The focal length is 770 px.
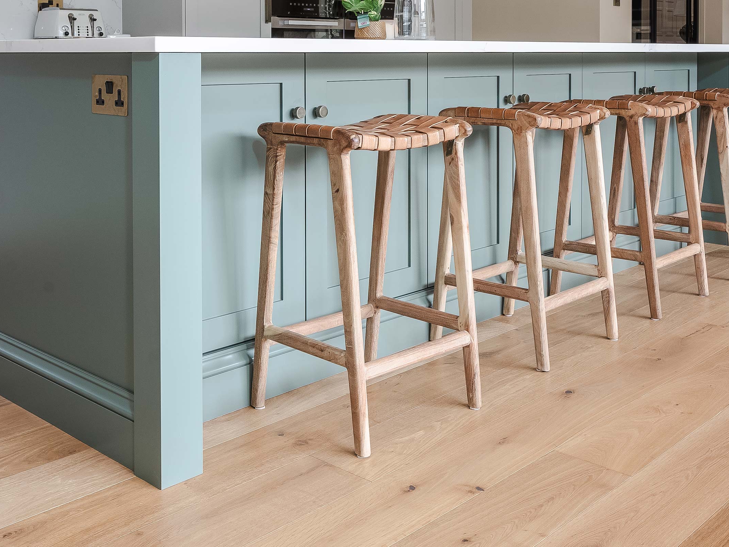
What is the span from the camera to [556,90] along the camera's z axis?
2767 mm

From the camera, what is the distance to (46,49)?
5.30ft

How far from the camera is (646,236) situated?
8.53 feet

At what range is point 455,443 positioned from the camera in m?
1.73

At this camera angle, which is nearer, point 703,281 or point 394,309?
point 394,309

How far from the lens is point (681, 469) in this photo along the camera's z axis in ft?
5.16

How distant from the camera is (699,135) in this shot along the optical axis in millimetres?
3247

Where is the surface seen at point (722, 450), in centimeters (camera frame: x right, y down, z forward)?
(77, 38, 166)

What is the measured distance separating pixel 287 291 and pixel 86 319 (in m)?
0.50

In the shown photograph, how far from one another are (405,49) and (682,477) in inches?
46.2

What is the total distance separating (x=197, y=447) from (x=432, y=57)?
52.0 inches

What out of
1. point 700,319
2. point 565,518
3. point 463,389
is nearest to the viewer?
point 565,518

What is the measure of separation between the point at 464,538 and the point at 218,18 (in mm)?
3050

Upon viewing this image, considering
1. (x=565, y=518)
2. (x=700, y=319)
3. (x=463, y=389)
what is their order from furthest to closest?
(x=700, y=319)
(x=463, y=389)
(x=565, y=518)

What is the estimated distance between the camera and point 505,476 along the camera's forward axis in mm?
1566

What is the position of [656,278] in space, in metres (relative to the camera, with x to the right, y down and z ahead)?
(0.99, 0.02, 2.60)

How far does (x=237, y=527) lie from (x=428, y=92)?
4.56ft

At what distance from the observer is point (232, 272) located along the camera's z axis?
1883 millimetres

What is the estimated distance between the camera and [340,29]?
4221mm

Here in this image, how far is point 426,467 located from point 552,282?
1357 millimetres

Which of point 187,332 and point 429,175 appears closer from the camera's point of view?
point 187,332

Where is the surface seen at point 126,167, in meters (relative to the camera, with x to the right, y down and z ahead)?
(-0.48, -0.21, 1.55)
